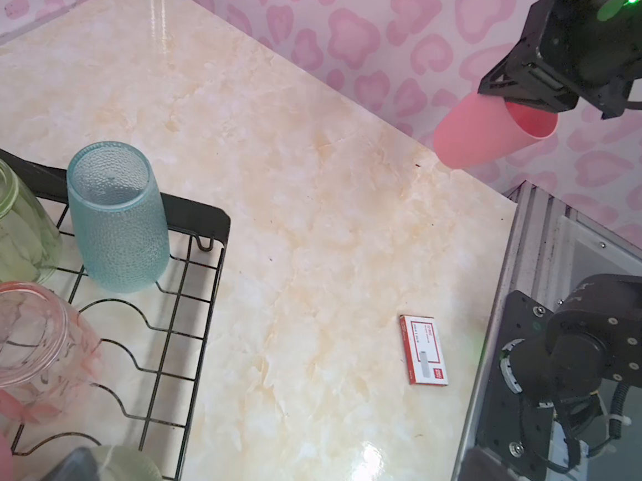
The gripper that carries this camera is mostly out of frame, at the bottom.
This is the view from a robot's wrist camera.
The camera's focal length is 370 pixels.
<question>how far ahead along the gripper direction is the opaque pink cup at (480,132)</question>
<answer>32.8 centimeters</answer>
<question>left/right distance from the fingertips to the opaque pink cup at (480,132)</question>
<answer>right 20.8 centimeters</answer>
